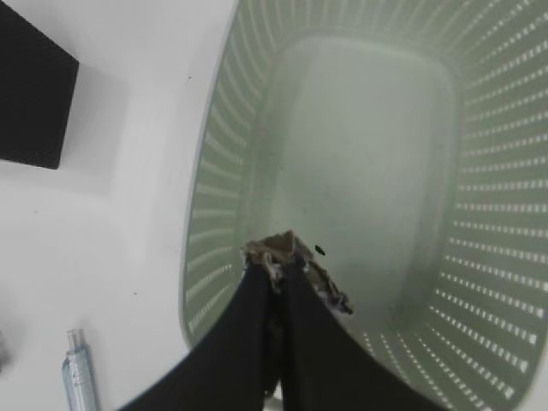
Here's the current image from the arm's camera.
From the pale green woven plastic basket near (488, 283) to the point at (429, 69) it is 135 mm.
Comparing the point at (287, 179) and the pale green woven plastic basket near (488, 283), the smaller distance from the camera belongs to the pale green woven plastic basket near (488, 283).
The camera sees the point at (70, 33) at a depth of 269 mm.
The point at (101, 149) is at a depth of 264 mm.
